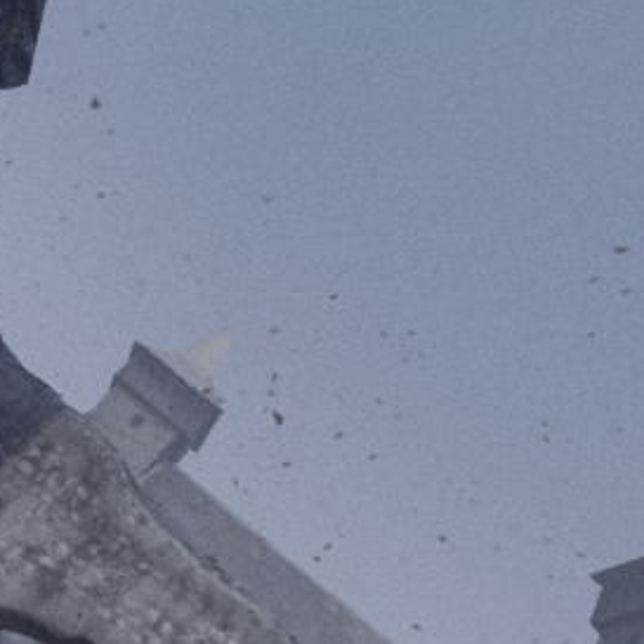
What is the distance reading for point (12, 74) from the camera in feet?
15.9

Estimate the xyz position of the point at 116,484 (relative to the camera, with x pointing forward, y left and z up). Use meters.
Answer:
(6.15, 1.69, -1.33)

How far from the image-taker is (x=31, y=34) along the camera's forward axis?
4.91m

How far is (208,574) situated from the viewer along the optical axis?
6059 mm

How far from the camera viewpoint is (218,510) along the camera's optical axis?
2931 centimetres

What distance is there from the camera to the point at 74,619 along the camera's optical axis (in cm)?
548

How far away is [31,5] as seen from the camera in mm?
4885

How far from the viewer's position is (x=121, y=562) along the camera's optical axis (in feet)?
19.0

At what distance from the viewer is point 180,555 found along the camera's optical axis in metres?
5.99

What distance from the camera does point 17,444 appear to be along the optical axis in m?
6.07

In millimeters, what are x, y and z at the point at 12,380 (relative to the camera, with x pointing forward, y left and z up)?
(6364, 2642, -501)
